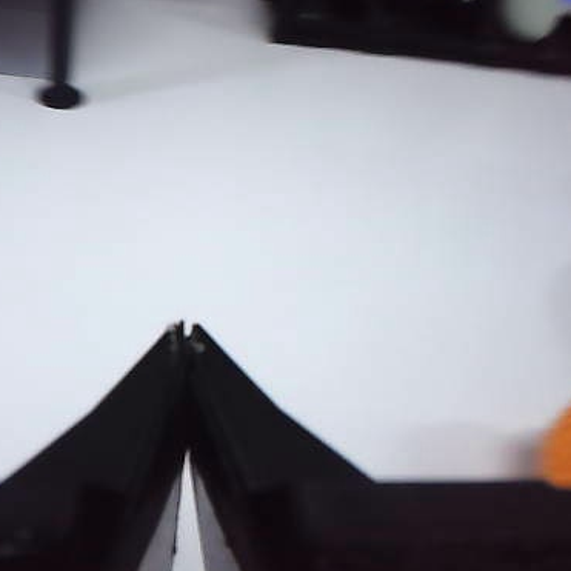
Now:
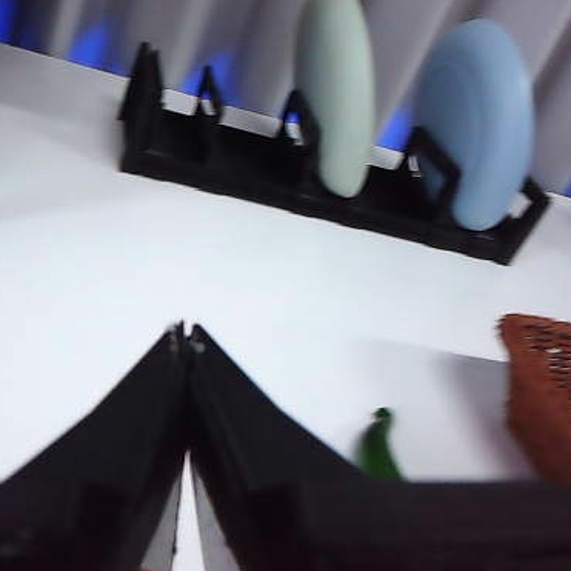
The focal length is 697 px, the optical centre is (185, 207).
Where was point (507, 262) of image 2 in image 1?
out of view
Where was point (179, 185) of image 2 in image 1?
[337, 50]
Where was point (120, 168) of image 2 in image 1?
[272, 39]
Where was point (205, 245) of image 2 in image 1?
[376, 101]
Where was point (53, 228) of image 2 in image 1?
[208, 95]
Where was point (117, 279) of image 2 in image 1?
[284, 135]
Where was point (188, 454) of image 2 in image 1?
on the gripper
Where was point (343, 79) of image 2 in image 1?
out of view
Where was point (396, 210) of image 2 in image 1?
out of view
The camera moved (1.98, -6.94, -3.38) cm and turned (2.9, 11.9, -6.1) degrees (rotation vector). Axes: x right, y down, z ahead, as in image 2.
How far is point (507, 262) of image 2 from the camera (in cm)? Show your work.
In image 1: out of view, so can't triangulate
Depth by eye: about 69.0 cm
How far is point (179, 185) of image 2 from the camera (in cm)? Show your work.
In image 1: (337, 50)
Lens distortion: small
With the camera's turn undone = (337, 50) rotated by (-2.9, -11.9, 6.1) degrees = (203, 99)
Disparity in y = 99 - 185 = -86 px
Pixels from centre = 99 - 207 = -108 px
Depth = (focal length * move down - pixels from centre * move ahead) / disparity = (697 * (-6.94) - (-108) * (-3.38)) / (-86) = (-4837.18 - 365.04) / (-86) = -5202.22 / (-86) = 60.5 cm
